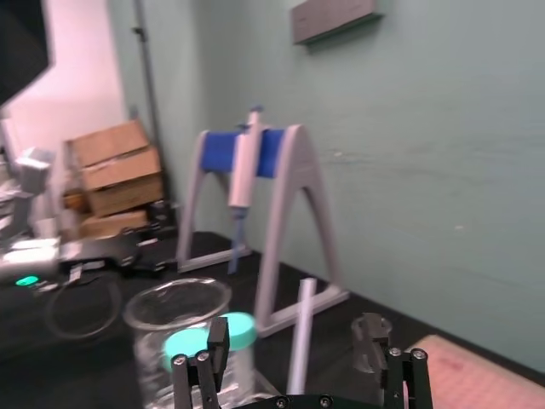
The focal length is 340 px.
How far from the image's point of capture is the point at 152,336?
27.3cm

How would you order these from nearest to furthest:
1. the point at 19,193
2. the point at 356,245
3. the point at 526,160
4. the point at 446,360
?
1. the point at 446,360
2. the point at 19,193
3. the point at 526,160
4. the point at 356,245

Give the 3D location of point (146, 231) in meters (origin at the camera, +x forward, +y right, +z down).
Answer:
(0.502, -0.195, 0.032)

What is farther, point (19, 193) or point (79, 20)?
point (79, 20)

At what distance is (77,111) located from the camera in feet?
7.472

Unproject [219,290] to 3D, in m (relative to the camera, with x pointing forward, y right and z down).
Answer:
(0.336, -0.057, 0.080)

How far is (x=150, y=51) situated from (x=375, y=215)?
1564 millimetres

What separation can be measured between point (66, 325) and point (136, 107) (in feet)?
6.549

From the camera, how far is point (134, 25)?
193.4cm

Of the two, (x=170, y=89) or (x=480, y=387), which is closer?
(x=480, y=387)

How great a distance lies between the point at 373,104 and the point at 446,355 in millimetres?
585

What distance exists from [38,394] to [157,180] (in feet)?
5.121

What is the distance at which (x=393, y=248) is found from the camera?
2.582 ft

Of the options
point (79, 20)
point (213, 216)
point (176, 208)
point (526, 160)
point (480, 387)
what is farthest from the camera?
point (79, 20)

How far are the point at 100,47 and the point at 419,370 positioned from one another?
2757 millimetres

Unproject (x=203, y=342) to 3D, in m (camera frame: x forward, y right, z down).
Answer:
(0.242, -0.052, 0.096)

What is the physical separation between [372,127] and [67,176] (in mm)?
1635

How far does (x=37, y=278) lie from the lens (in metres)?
0.413

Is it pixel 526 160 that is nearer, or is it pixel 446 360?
pixel 446 360

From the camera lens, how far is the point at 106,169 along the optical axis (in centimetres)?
168.7

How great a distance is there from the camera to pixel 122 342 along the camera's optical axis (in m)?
0.448

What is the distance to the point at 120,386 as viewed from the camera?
0.370 metres

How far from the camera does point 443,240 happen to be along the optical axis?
2.259 ft
